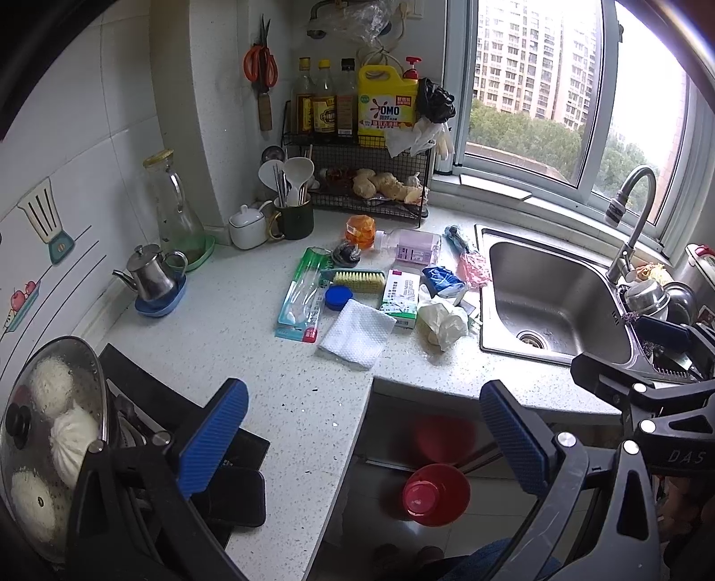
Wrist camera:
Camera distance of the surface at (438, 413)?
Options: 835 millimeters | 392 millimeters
392 millimeters
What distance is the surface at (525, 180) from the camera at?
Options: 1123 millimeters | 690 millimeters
690 millimeters
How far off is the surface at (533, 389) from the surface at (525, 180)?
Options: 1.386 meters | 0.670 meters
0.670 meters
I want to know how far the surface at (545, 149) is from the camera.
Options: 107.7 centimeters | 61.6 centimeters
61.6 centimeters
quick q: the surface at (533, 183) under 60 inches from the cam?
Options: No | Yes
Yes
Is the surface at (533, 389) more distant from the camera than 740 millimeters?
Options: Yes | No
No
